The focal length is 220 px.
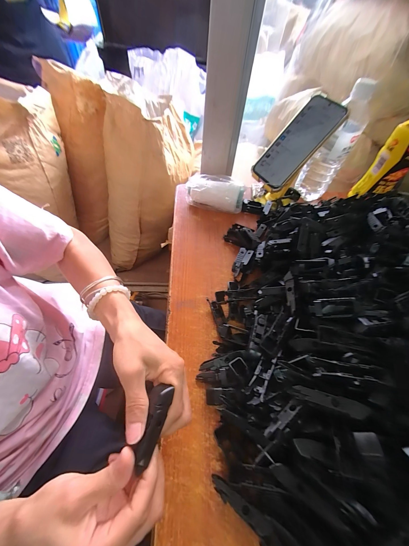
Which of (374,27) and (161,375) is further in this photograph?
(374,27)

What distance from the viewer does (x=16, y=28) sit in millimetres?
744

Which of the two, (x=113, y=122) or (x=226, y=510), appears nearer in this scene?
(x=226, y=510)

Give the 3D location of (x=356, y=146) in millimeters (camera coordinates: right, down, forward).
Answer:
(396, -330, 575)

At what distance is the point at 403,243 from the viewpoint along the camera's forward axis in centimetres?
28.7

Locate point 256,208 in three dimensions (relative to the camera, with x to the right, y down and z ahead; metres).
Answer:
(0.111, -0.138, 0.472)

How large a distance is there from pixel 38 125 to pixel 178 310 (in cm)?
73.2

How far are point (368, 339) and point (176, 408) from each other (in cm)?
20.7

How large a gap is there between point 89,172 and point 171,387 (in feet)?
3.26

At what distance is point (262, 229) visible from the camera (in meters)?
0.43

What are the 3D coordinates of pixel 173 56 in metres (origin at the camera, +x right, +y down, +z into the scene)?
(-0.134, -0.924, 0.940)

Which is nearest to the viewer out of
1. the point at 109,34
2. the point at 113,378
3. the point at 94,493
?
the point at 94,493

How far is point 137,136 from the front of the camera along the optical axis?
25.39 inches

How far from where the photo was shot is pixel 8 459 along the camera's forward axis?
0.906 feet

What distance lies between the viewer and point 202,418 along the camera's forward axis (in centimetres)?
26.6

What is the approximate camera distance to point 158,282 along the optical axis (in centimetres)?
102.0

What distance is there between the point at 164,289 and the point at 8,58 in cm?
100.3

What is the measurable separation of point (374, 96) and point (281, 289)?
1.585ft

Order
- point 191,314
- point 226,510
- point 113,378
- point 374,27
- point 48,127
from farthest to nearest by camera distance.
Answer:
point 48,127 → point 374,27 → point 113,378 → point 191,314 → point 226,510

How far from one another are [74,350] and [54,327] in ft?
0.16

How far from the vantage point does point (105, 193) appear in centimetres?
96.7

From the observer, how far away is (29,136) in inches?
25.20
